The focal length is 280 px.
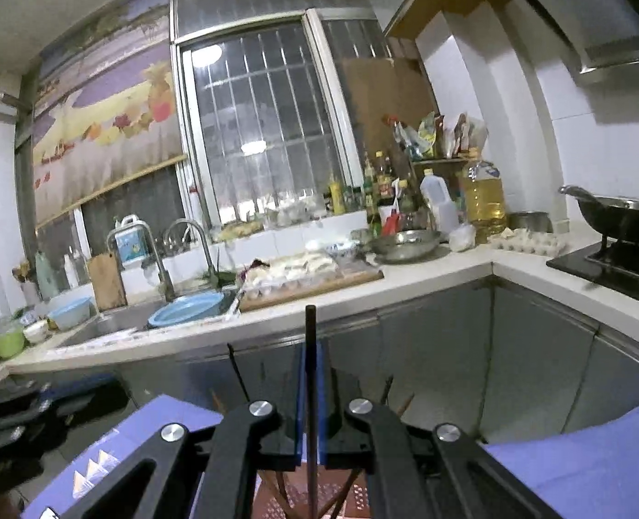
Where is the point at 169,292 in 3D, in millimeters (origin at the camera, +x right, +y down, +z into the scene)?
(-586, 122, 989)

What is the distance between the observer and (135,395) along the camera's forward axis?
647mm

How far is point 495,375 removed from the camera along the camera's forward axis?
0.744 m

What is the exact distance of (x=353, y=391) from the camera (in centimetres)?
9.0

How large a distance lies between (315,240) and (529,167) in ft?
3.117

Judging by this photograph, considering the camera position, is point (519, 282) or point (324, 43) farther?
point (324, 43)

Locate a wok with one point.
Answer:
(622, 222)

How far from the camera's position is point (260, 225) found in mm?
1207

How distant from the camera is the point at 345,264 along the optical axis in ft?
2.716

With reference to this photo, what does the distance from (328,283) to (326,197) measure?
586 millimetres

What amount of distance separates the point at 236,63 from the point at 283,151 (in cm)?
60.8

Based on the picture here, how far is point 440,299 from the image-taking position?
2.330 ft

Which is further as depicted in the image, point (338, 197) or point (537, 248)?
point (338, 197)

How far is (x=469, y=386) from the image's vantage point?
793 mm

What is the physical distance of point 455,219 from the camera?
95.3 centimetres

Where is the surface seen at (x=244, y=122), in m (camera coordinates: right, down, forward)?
(-0.377, -0.706, 1.287)

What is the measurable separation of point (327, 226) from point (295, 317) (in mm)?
591

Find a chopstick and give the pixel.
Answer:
[311, 383]

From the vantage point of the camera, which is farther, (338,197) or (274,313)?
(338,197)

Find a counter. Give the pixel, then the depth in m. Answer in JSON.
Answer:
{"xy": [401, 286], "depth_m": 0.681}
